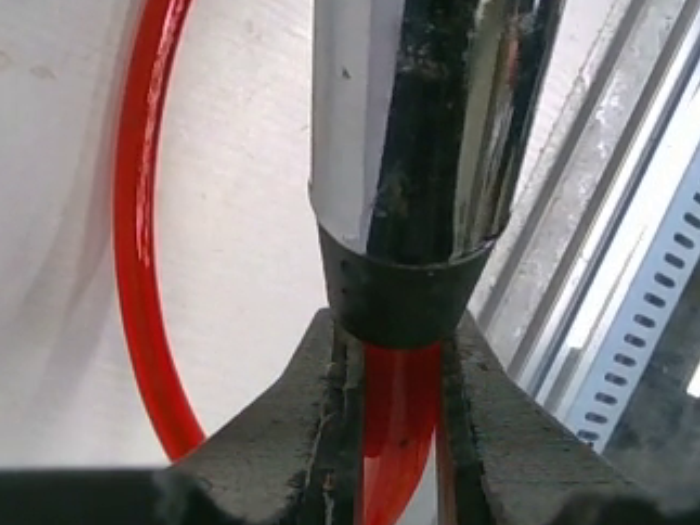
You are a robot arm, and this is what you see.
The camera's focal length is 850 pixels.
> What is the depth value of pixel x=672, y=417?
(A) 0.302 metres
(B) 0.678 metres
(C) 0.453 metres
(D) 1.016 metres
C
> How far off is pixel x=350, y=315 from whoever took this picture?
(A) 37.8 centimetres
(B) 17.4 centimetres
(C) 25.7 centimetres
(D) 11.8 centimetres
D
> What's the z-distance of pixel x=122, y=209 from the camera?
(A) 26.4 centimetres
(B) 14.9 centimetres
A
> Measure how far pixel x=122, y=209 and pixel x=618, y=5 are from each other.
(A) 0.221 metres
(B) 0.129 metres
A
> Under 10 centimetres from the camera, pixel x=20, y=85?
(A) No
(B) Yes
A
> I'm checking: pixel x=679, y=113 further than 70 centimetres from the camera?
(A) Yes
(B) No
B
